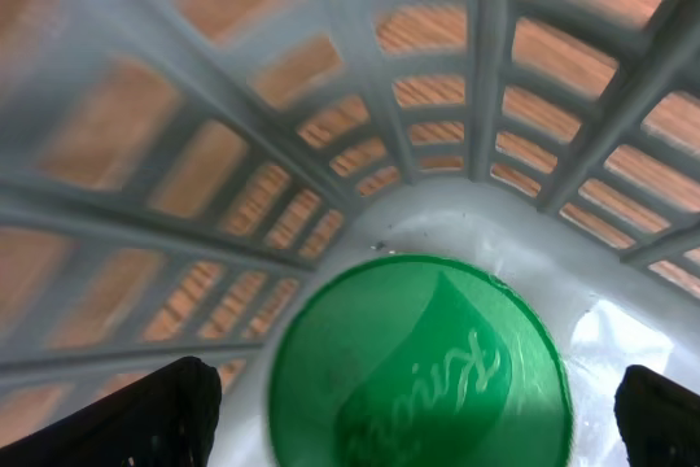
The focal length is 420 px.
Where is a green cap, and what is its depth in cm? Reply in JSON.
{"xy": [419, 382], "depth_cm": 9.0}
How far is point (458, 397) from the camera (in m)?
0.09
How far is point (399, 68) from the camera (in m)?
0.11
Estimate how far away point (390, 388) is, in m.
0.09
